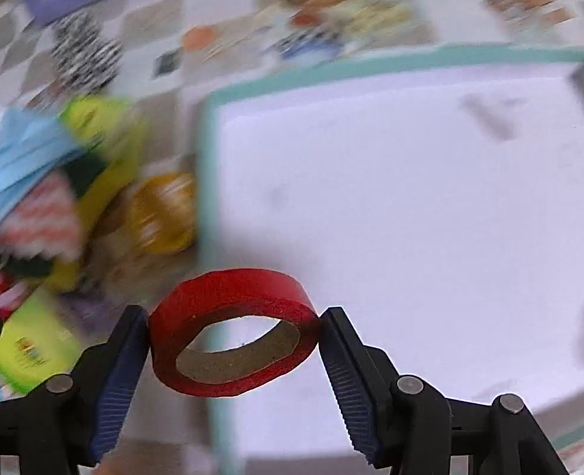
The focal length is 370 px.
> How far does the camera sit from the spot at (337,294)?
Around 7.7 inches
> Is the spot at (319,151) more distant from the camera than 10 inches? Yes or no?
No
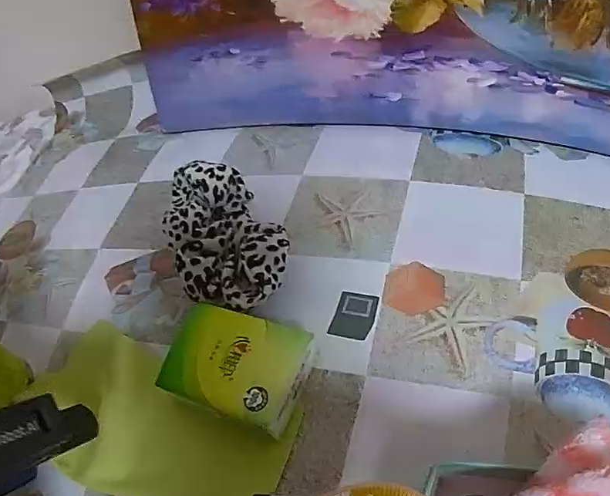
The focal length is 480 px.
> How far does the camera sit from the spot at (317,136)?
Around 12.8 inches
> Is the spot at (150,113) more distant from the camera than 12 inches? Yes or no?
Yes
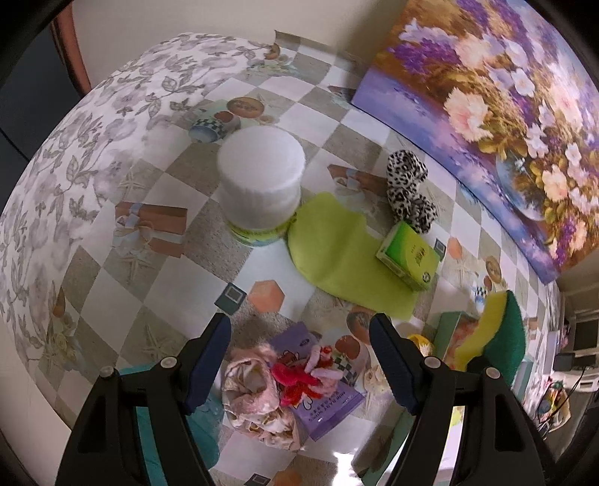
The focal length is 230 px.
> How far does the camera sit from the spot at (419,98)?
Around 9.0 inches
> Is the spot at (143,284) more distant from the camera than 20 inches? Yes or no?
No
